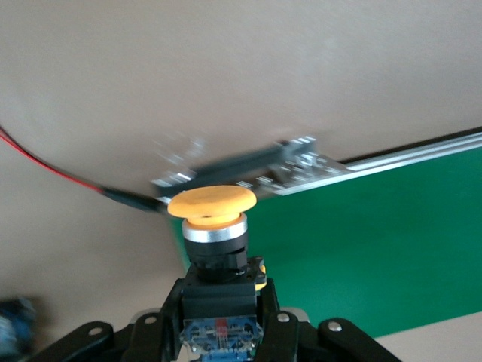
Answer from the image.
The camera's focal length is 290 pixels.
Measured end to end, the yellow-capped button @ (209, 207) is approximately 3.8 cm.
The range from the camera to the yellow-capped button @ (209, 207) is 12.2 cm.
